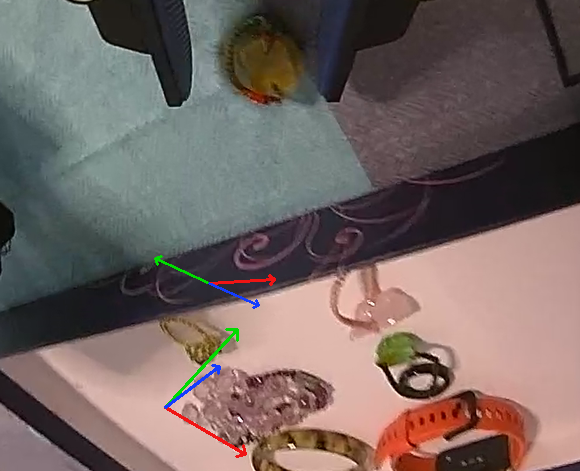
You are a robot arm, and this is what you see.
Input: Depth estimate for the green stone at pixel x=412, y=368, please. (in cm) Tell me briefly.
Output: Its depth is about 20.7 cm.
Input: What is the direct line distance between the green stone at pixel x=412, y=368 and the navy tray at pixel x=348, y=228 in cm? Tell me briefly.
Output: Roughly 8.7 cm in a straight line.
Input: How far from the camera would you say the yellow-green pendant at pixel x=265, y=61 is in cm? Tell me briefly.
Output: I'd say 12.3 cm.
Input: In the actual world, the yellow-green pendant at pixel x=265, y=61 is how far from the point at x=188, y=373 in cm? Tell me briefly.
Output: roughly 15.4 cm
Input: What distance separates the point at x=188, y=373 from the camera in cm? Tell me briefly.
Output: 23.1 cm or so.
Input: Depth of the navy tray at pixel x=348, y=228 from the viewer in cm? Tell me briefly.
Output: The depth is 14.9 cm.
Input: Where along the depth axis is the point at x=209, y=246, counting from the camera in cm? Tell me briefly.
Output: About 17.7 cm from the camera.
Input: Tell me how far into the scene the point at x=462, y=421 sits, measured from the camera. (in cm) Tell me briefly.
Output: Maybe 20.8 cm.
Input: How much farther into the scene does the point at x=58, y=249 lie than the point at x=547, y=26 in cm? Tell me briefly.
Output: Just about 7.2 cm.
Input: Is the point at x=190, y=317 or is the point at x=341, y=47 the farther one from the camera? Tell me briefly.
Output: The point at x=190, y=317 sits farther back.
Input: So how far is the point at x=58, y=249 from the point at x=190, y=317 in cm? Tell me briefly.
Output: About 5.7 cm, straight-line.
